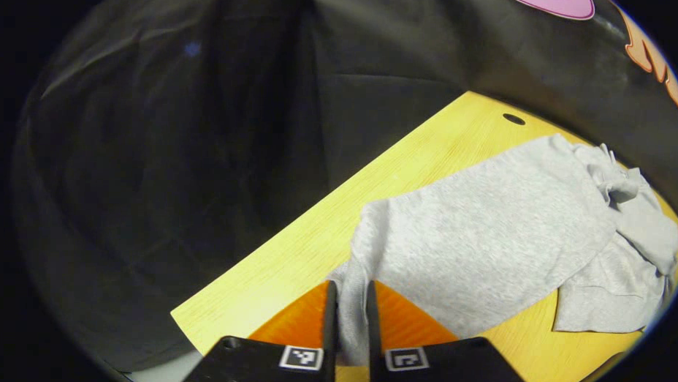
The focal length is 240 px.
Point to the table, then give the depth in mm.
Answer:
[296,266], 169 mm

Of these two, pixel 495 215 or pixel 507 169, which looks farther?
pixel 507 169

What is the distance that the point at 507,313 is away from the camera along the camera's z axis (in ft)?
0.36

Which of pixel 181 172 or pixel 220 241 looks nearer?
pixel 181 172

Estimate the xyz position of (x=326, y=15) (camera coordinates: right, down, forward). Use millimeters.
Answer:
(-42, -490, 423)

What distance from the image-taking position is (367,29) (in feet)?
1.43

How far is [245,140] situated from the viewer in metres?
0.45

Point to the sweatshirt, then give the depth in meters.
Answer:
[493, 230], 0.168 meters

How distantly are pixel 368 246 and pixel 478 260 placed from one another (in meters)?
0.09

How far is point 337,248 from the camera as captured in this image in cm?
18.0

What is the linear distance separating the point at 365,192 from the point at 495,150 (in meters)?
0.22

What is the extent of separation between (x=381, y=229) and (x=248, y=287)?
0.380 ft

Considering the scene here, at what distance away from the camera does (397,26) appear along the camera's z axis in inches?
16.34

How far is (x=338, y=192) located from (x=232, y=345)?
18.7 cm

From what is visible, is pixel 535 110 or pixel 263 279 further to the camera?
pixel 535 110

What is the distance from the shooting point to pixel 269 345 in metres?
0.07

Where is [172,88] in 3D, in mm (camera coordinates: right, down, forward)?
(-259, -175, 256)

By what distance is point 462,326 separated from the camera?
0.11 m

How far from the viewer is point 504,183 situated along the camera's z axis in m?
0.21
